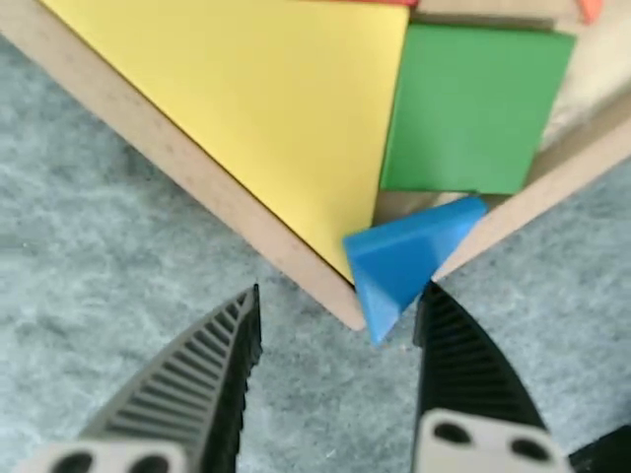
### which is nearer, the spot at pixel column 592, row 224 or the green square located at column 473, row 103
green square located at column 473, row 103

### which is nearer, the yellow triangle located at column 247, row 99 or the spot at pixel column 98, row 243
yellow triangle located at column 247, row 99

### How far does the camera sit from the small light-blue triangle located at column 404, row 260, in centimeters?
10.9

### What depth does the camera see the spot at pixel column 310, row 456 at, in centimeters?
18.2

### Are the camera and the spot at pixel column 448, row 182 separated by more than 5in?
nope

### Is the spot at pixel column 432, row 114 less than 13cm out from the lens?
yep

